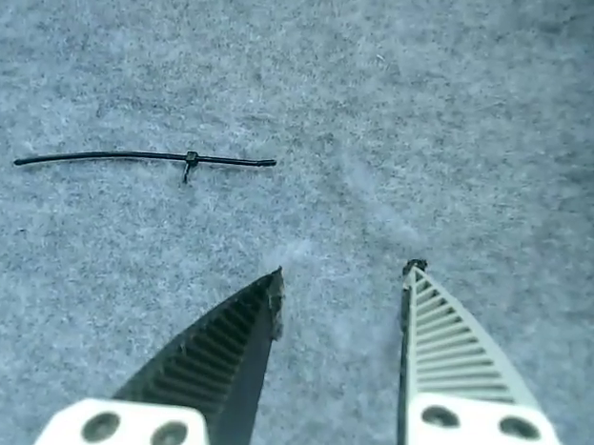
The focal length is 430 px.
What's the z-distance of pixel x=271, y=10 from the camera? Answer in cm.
The camera is 18.4 cm from pixel x=271, y=10.
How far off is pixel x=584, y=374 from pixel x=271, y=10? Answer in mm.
That's roughly 187 mm.
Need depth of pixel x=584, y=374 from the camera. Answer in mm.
Maybe 155 mm.
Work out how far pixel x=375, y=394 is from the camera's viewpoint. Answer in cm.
It's roughly 15.8 cm from the lens.
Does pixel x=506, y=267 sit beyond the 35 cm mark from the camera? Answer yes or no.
No.
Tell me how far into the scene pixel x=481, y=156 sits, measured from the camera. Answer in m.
0.169 m from the camera.
